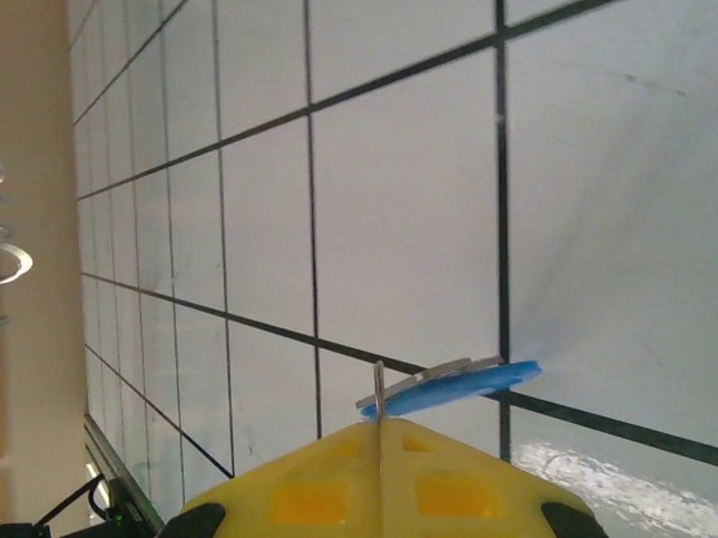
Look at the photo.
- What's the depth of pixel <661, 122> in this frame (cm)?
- Estimated at 10.6 centimetres.
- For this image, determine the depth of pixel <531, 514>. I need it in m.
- Maybe 0.060 metres.
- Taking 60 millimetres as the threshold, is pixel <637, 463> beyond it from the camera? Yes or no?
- Yes.
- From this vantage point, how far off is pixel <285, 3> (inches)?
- 9.0 inches.
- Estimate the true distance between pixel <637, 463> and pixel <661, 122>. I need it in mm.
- Straight line: 76 millimetres.
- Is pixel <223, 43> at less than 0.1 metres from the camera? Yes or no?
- No.
